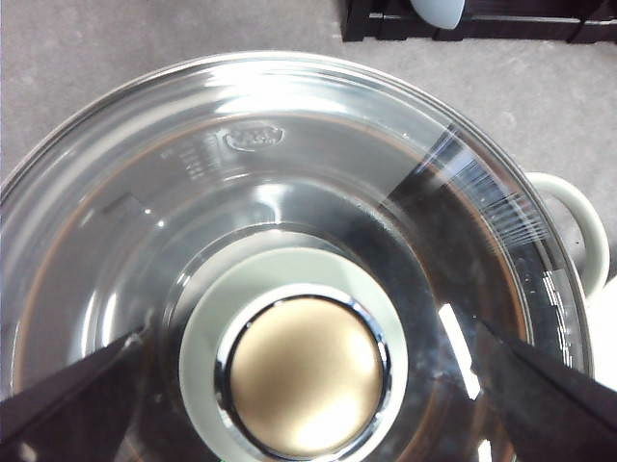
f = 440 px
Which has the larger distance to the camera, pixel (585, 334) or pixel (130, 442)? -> Pixel (585, 334), I'd say.
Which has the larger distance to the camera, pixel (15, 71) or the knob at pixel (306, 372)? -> Pixel (15, 71), I'd say.
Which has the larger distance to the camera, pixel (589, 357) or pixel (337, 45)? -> Pixel (337, 45), I'd say.
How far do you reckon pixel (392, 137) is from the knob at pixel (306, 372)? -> 0.120 meters
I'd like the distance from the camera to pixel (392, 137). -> About 0.195 meters from the camera.
